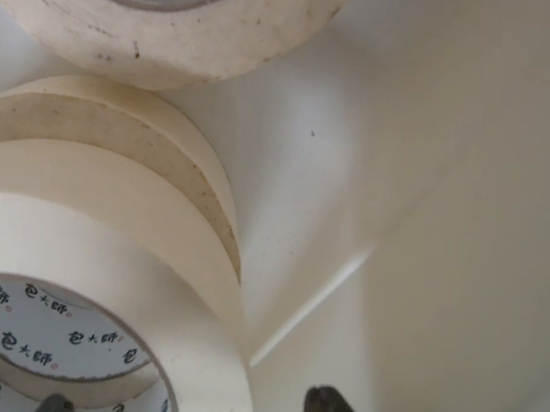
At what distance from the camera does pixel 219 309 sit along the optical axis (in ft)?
0.298

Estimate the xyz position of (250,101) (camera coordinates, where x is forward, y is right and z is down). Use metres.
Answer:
(0.144, -0.010, -0.034)

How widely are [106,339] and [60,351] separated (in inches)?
0.70

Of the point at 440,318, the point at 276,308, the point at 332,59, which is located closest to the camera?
the point at 440,318

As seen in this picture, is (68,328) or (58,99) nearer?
(58,99)

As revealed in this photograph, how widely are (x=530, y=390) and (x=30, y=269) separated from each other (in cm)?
10.1

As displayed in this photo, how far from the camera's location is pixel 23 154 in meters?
0.083

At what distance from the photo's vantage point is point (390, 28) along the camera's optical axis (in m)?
0.143

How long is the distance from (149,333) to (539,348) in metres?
0.078

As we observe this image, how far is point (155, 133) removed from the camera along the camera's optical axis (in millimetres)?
104

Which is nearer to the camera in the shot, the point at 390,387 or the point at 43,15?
the point at 43,15

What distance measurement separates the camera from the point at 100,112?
3.96 inches

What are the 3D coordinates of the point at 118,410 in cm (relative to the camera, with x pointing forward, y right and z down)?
(13.5, -5.5, 6.7)

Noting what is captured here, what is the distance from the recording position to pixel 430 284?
0.402ft

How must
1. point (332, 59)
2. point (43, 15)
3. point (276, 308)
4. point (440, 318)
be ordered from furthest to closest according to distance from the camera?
point (276, 308) → point (332, 59) → point (440, 318) → point (43, 15)

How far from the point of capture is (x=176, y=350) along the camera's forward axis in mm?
90

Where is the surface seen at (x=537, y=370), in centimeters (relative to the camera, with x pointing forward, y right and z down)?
(9.3, 4.8, 2.9)

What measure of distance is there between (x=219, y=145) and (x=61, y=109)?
6.1 centimetres

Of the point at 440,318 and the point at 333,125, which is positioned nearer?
the point at 440,318

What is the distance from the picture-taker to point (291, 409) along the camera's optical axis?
147mm

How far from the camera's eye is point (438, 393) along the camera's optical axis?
0.108 meters
